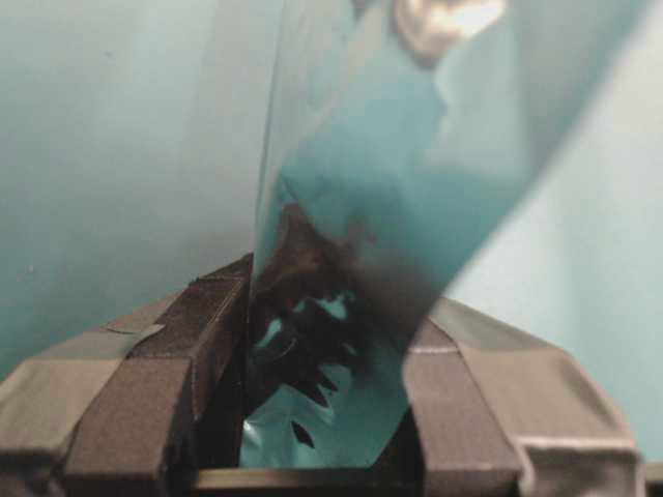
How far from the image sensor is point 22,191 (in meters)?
0.172

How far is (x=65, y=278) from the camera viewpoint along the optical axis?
0.161 metres

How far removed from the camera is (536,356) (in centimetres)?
9.4

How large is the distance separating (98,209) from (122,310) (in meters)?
0.030

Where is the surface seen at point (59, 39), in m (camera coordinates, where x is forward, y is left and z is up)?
(0.201, 0.079, 0.063)

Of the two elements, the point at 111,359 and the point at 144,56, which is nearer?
the point at 111,359

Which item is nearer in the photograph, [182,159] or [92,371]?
[92,371]

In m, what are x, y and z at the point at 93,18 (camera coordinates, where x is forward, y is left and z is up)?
(0.207, 0.071, 0.071)

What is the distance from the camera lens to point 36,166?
0.578ft

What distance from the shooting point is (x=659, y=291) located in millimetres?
175

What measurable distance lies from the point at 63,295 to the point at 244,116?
71mm

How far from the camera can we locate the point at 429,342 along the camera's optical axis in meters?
0.100

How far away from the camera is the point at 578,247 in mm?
180

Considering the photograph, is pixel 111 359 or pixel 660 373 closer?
pixel 111 359

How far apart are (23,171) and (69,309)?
44 mm

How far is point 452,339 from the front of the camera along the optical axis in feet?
0.329

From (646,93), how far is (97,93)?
0.564 ft

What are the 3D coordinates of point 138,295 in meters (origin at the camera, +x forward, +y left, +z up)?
(0.160, 0.044, -0.012)

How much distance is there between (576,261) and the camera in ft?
0.583

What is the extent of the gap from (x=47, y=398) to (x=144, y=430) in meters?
0.015

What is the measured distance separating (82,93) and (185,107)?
3.0 centimetres
